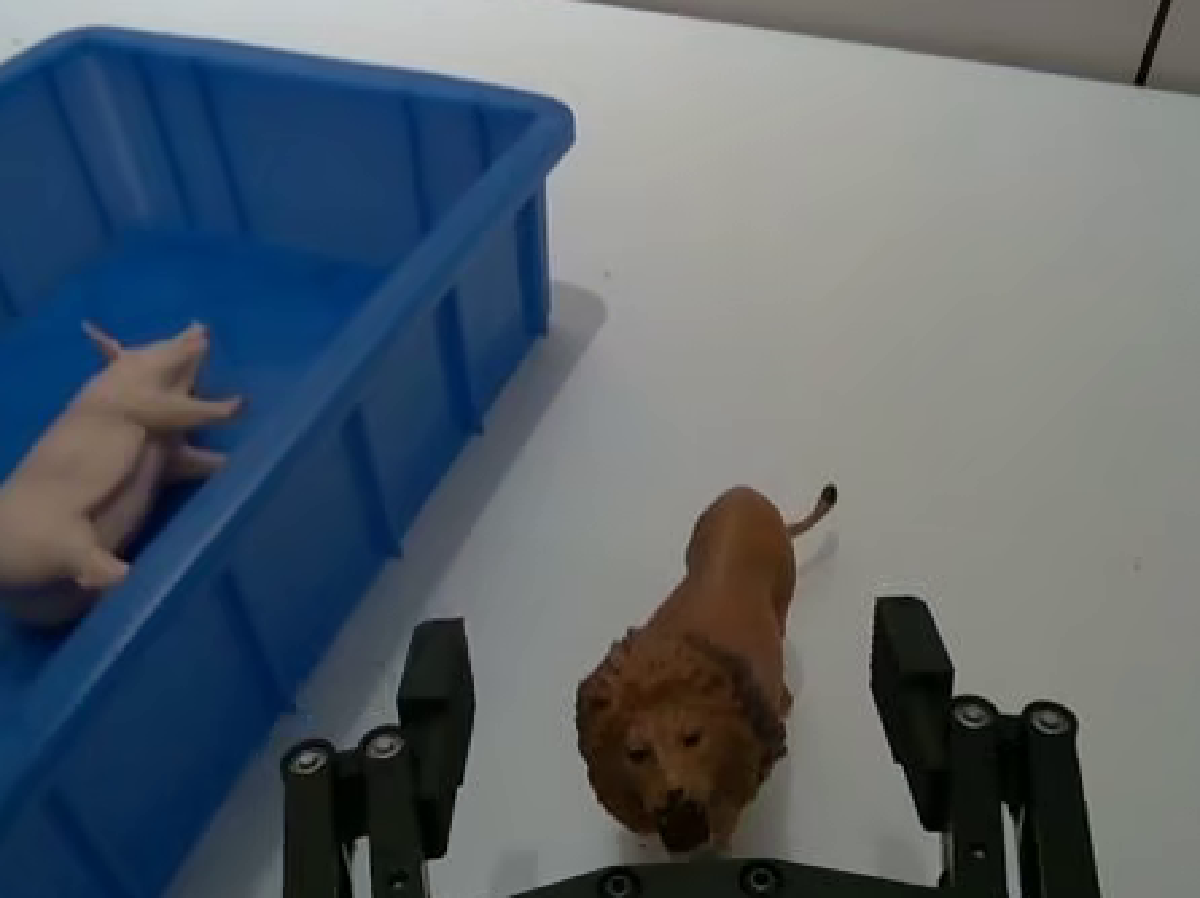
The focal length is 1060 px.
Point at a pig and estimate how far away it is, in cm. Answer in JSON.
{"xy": [57, 525], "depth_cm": 23.2}
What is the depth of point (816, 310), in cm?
34.6
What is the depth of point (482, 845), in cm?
21.5
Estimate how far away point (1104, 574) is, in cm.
26.7
